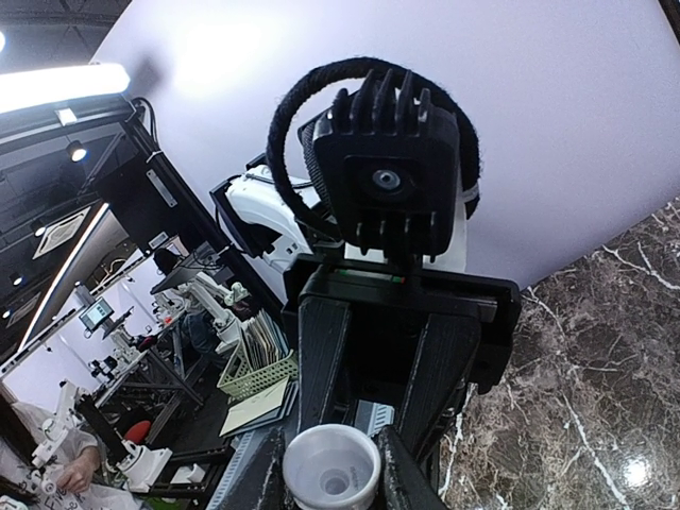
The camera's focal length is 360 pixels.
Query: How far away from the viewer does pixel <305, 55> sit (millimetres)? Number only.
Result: 557
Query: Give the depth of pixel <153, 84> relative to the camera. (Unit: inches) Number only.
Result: 24.9
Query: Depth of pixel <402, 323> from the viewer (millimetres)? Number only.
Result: 136
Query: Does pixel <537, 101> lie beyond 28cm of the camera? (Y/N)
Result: Y
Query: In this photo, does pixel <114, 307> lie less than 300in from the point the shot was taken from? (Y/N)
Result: Y
